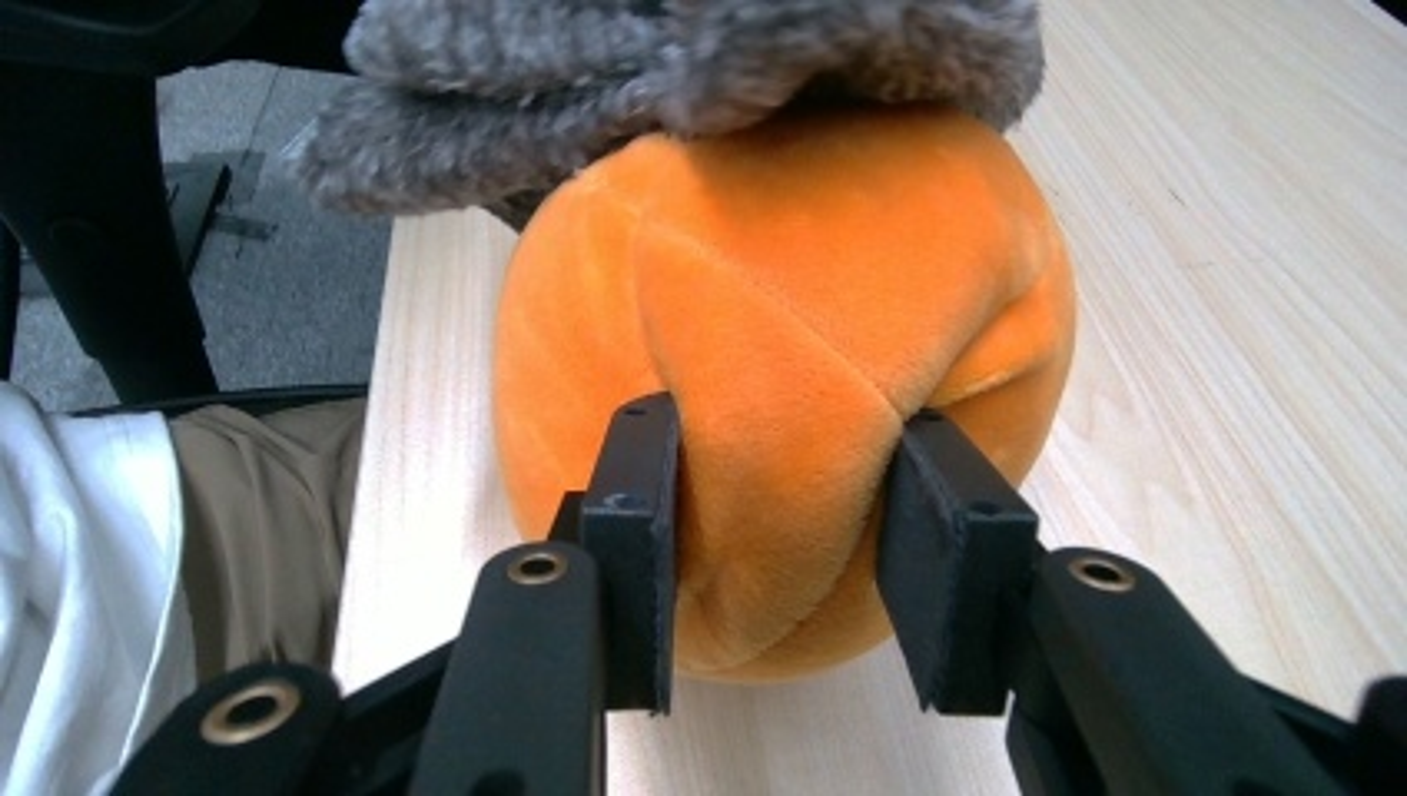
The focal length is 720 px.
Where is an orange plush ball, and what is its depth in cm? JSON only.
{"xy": [804, 273], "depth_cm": 8.7}
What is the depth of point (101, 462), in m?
0.28
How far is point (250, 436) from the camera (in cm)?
31.7
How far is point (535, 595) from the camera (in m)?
0.06
